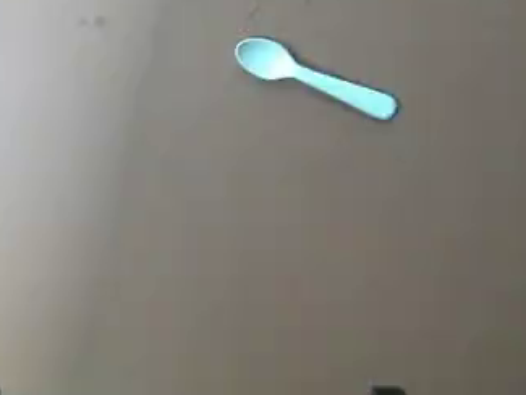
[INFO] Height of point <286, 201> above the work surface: 0mm
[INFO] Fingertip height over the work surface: 429mm
